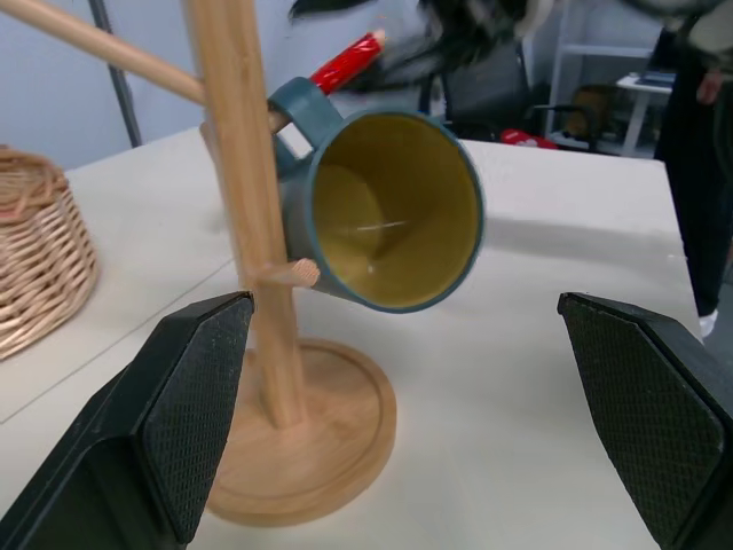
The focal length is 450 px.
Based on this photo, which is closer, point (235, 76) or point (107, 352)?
point (235, 76)

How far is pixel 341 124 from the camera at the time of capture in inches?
7.01

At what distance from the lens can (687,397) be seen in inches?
2.43

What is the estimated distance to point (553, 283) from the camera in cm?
38.1

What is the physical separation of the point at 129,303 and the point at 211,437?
34.2 cm

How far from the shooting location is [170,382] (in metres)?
0.064

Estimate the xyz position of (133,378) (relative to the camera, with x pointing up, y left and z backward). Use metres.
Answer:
(-0.014, 0.033, -0.064)

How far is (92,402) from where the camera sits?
64mm

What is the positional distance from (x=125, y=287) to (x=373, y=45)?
31.5 cm

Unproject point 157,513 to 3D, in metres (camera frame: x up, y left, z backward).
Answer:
(-0.033, 0.029, -0.063)

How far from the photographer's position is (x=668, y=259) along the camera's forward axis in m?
0.414

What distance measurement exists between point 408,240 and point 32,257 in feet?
0.887

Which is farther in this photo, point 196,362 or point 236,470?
point 236,470

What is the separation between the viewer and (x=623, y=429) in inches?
3.07

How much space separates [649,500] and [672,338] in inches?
1.02

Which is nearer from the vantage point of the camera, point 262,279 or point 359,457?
point 262,279

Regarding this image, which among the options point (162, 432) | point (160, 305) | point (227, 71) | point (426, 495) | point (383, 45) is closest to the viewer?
point (162, 432)

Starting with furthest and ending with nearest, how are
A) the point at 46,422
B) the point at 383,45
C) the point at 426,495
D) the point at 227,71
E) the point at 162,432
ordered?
the point at 46,422 > the point at 426,495 > the point at 383,45 > the point at 227,71 > the point at 162,432

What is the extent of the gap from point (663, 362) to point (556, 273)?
0.350 meters

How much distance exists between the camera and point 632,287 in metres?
0.378

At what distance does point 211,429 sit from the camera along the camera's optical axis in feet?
0.249

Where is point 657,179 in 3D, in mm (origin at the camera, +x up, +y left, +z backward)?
(127, -380, -587)

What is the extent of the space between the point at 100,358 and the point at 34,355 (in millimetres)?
50
